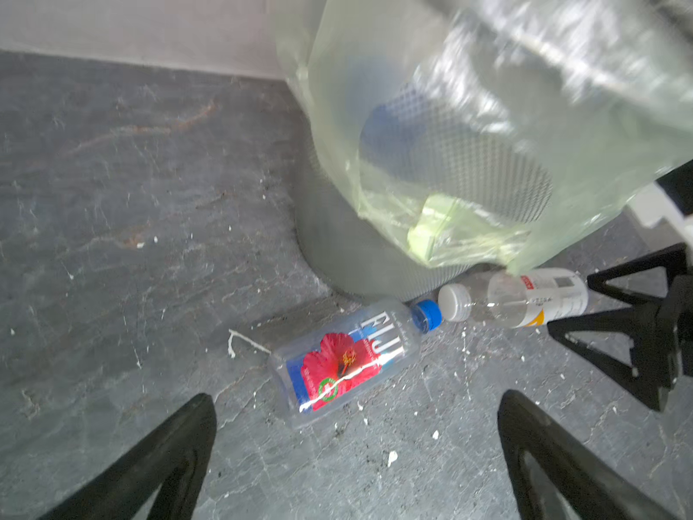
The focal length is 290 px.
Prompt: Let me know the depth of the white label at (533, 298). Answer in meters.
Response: 0.324

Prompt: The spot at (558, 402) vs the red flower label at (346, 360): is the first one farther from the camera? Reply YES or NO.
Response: YES

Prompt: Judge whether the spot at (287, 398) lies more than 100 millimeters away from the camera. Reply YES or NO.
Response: YES

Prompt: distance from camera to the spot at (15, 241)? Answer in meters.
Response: 0.281

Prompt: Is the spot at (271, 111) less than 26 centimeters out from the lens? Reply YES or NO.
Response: NO

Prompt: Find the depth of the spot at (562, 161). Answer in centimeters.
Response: 11.1

